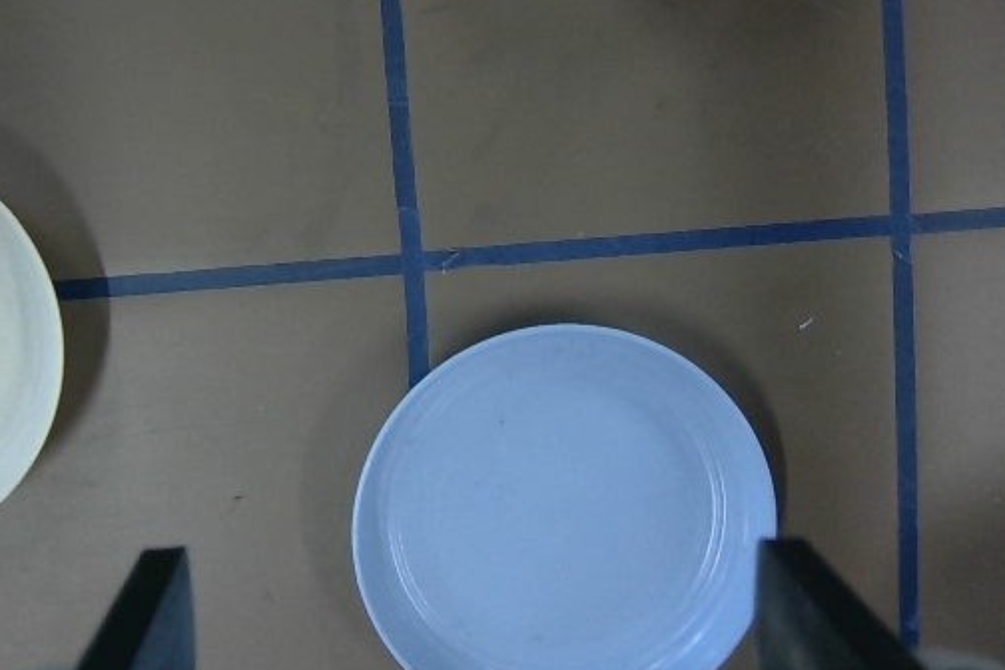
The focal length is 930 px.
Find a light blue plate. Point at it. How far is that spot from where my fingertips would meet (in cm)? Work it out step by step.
Where the fingertips would meet: pixel (467, 563), depth ≈ 16.0 cm
Light blue plate: pixel (565, 503), depth ≈ 46.0 cm
Forward = object depth − fingertip depth = 46.0 − 16.0 = 30.0 cm
Right of the fingertips ≈ 7.1 cm
Down from the fingertips ≈ 7.8 cm
Total distance = √(forward² + right² + down²) = √(30.0² + 7.1² + 7.8²) = 31.8 cm
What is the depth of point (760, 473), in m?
0.45
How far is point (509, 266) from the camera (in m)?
0.45
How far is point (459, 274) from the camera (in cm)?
45.3
